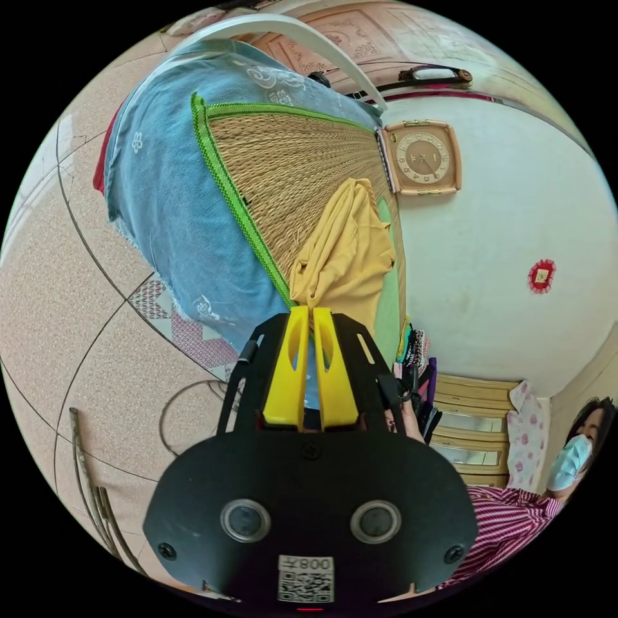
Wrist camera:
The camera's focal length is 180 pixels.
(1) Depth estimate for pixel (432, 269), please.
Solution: 1.39 m
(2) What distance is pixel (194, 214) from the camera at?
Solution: 0.18 m
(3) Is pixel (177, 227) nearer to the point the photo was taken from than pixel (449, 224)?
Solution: Yes
